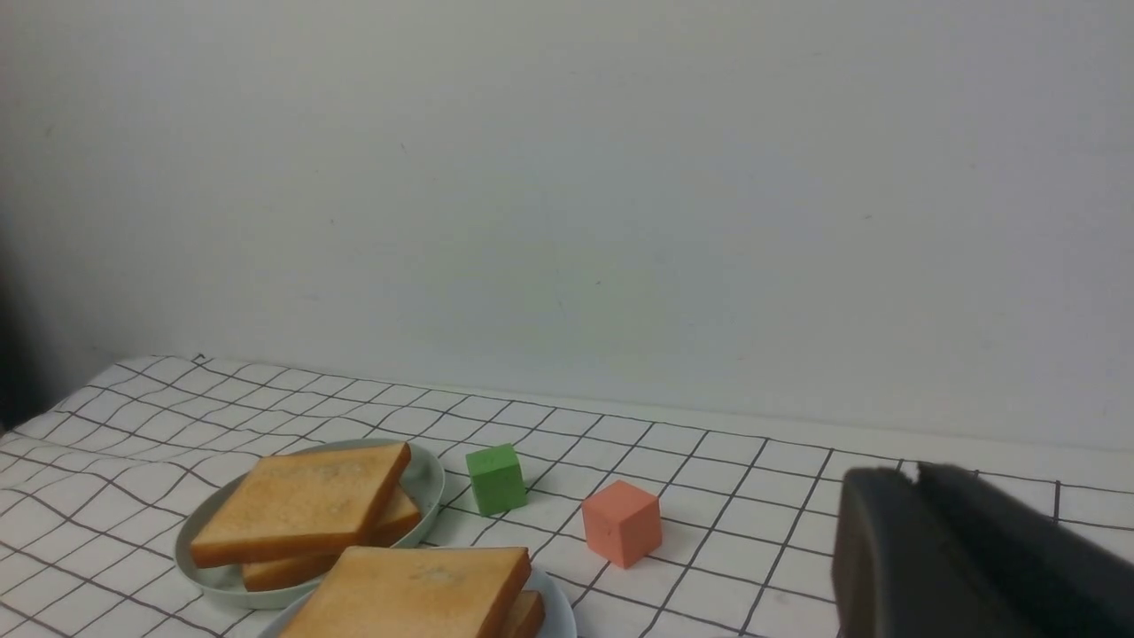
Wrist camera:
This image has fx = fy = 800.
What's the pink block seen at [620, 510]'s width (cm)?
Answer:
5.6 cm
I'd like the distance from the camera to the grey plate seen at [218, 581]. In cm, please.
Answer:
52.9 cm
